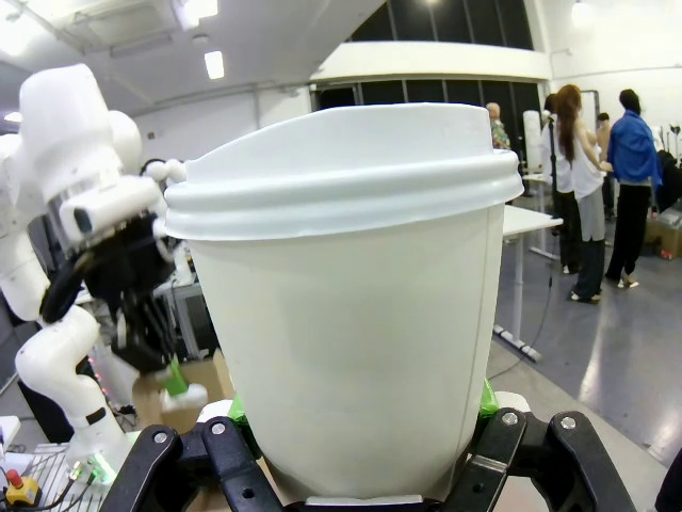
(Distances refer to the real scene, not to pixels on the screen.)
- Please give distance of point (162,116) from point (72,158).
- About 647 cm apart.
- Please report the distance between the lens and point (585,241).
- Its depth is about 268 cm.
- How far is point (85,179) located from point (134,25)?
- It's about 297 cm.
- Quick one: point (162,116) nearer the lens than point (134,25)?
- No.
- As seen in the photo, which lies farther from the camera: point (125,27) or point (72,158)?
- I think point (125,27).
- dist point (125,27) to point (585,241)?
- I'd say 398 cm.
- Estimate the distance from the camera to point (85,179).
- That's 28 cm.
